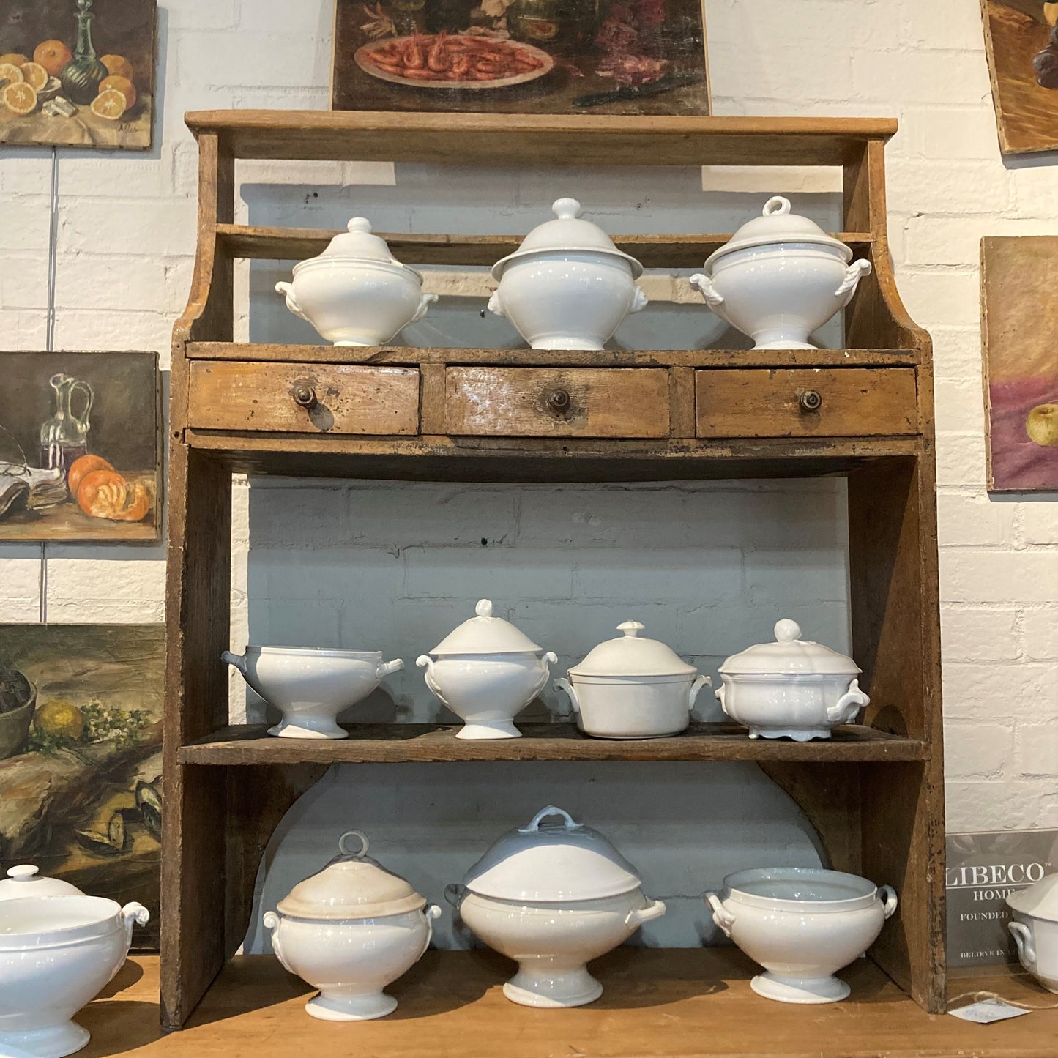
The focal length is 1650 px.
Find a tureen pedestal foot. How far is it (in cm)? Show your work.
Position in the image: (551, 985)
Edges: (504, 984), (601, 986)
Apparent size = sqrt((601 - 504)^2 + (986 - 984)^2) = 97 px
Actual size ≈ 15.7 cm
Depth = focal length * actual size / apparent size = 1650 * 15.7 / 97 = 267.1 cm
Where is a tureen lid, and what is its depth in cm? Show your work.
Position in the image: (553, 863)
Edges: (468, 872), (629, 863)
Apparent size = sqrt((629 - 468)^2 + (872 - 863)^2) = 161 px
Actual size ≈ 26.1 cm
Depth = focal length * actual size / apparent size = 1650 * 26.1 / 161 = 267.5 cm
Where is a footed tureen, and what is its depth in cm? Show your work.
Position in the image: (780, 277)
Edges: (695, 288), (869, 263)
Apparent size = sqrt((869 - 695)^2 + (288 - 263)^2) = 176 px
Actual size ≈ 29.3 cm
Depth = focal length * actual size / apparent size = 1650 * 29.3 / 176 = 274.7 cm
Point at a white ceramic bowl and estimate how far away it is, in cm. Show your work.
Position in the image: (553, 941)
Edges: (484, 941), (663, 913)
Apparent size = sqrt((663 - 484)^2 + (941 - 913)^2) = 181 px
Actual size ≈ 29.2 cm
Depth = focal length * actual size / apparent size = 1650 * 29.2 / 181 = 266.2 cm
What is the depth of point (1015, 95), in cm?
316.9
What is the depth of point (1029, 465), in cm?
308.7
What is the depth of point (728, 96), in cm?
316.9
